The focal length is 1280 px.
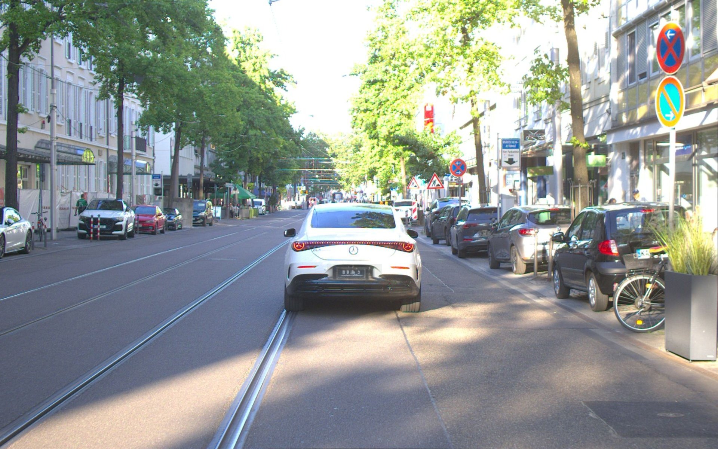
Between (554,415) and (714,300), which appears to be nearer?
(554,415)

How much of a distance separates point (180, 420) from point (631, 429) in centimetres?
307

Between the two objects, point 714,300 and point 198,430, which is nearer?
point 198,430

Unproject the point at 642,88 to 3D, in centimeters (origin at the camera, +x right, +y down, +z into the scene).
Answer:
(828, -377, 3708)

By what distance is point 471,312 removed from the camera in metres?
17.6

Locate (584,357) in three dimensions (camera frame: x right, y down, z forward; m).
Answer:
(2.29, 1.37, 12.86)

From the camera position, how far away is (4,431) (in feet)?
27.4

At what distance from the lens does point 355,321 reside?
52.3ft

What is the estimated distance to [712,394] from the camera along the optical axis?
10362 mm

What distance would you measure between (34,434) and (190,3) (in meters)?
33.0

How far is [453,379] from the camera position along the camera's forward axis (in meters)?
11.0

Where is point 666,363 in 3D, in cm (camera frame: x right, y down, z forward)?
(304, 140, 1260)

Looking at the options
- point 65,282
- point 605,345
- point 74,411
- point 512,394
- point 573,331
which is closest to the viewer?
point 74,411

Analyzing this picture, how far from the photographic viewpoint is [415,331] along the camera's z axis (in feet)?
49.3

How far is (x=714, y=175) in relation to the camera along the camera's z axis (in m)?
30.7

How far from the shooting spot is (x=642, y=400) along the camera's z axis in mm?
10018

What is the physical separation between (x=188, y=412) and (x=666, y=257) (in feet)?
26.1

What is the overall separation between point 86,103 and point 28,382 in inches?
2408

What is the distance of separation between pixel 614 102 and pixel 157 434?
3389cm

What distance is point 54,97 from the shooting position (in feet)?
207

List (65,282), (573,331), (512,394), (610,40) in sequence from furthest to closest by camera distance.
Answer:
(610,40) > (65,282) > (573,331) > (512,394)

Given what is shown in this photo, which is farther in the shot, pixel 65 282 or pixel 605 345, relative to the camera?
pixel 65 282

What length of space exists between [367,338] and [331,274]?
1973 millimetres
